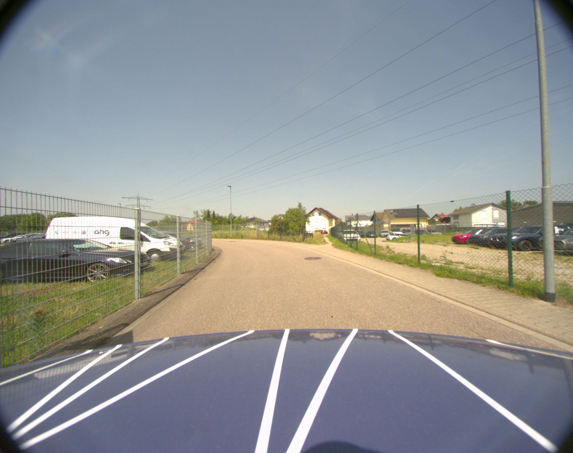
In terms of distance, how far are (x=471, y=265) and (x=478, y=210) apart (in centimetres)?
5772

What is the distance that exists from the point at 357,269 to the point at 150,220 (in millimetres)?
6828

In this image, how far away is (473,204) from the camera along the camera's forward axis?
5558 cm

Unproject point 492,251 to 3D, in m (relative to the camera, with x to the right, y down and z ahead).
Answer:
(14.24, 1.57, 13.96)

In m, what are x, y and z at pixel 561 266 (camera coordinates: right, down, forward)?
(12.35, 1.70, 9.07)

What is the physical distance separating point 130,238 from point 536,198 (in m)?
8.18

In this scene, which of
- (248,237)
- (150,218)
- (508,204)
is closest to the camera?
(508,204)

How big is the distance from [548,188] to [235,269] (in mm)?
8824

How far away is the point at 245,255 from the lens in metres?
13.0

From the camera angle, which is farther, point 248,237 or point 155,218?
point 248,237

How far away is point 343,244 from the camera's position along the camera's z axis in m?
17.5

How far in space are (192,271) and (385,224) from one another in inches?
2423

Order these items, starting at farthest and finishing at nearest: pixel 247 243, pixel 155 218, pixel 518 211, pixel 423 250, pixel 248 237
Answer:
pixel 518 211, pixel 248 237, pixel 247 243, pixel 423 250, pixel 155 218

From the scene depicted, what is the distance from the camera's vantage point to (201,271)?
8.33 metres

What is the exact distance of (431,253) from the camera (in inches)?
550

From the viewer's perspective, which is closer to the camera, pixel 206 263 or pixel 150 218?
pixel 150 218

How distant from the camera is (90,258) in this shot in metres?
3.41

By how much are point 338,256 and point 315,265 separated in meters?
2.55

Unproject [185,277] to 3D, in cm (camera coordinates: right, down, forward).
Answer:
(-373, 176, 733)

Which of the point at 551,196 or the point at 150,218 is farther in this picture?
the point at 150,218

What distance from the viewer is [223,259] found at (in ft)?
37.7

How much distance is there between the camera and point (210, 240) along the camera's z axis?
13.4 m

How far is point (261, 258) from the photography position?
445 inches
